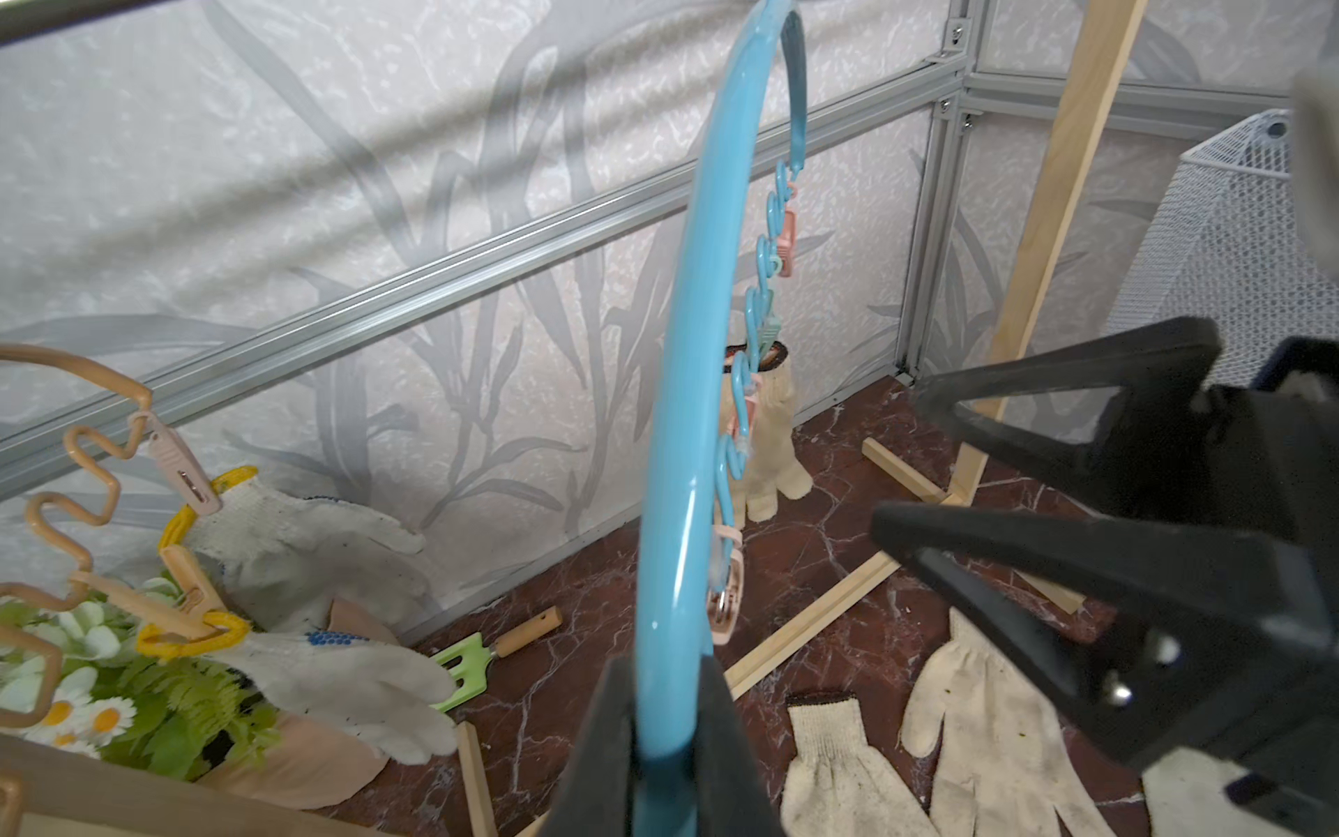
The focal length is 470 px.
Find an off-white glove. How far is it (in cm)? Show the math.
Pixel: (300, 553)
Edges: (186, 534), (422, 596)
Apparent span = sqrt((422 - 186)^2 + (596 - 534)^2) = 244 px
True span ≈ 19.9 cm
Depth = focal length * true span / apparent span = 470 * 19.9 / 244 = 38.3 cm
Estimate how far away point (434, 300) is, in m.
0.400
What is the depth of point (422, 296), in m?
0.400
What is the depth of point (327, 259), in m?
0.386
